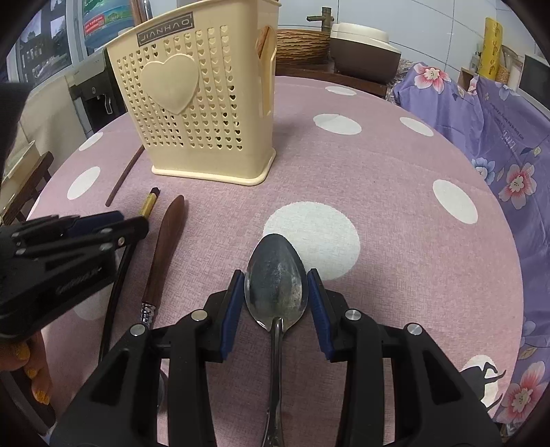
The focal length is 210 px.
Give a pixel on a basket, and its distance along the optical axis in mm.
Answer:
(303,45), 525 mm

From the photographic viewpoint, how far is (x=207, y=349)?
0.06m

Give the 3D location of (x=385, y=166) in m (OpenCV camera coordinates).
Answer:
(0.121, -0.061, 0.207)

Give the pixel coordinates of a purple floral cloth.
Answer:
[498, 138]

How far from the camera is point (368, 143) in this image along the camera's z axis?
23.8 centimetres

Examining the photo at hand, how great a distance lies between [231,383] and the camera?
8.9 centimetres

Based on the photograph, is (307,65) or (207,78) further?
(307,65)

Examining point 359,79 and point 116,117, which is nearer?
point 359,79

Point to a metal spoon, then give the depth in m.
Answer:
(276, 275), 0.112 m

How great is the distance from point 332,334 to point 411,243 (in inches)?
4.64

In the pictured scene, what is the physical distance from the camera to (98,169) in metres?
0.22

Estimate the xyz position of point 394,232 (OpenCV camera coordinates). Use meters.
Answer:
(0.095, 0.008, 0.152)

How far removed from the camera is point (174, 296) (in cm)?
12.1

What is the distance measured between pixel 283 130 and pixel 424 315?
24.8 cm

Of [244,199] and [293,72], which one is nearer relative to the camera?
[244,199]

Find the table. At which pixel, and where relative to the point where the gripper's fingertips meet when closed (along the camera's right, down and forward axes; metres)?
[395, 206], offset (0.107, -0.050, 0.040)

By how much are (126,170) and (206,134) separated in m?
0.14

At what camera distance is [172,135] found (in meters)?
0.16

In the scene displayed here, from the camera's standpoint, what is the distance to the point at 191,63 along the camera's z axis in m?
0.10

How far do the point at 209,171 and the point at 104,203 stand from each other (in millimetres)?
132

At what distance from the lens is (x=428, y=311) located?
0.356 feet
